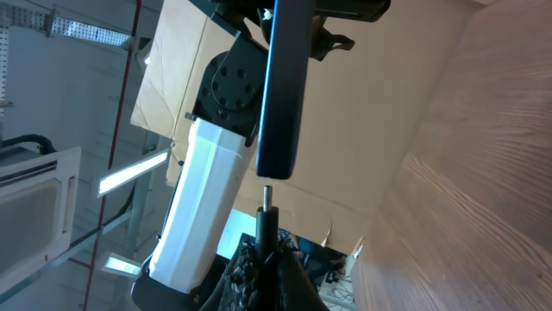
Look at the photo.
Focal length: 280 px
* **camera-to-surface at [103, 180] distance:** 298.1 cm
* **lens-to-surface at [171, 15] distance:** 83.3 cm
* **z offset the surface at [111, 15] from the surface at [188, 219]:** 288.7 cm
